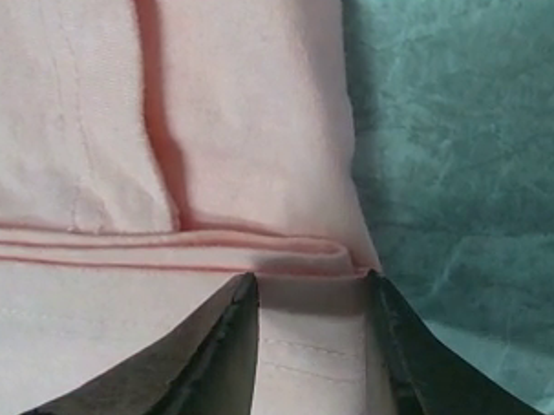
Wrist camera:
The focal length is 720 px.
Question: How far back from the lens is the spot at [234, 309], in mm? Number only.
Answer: 123

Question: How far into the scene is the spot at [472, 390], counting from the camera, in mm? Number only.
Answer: 85

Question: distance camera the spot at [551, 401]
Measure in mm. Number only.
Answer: 143

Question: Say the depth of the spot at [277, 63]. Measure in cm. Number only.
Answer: 13.4

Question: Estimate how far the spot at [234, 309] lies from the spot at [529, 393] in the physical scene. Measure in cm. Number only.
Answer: 6.7

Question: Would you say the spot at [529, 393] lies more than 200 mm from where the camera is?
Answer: nope

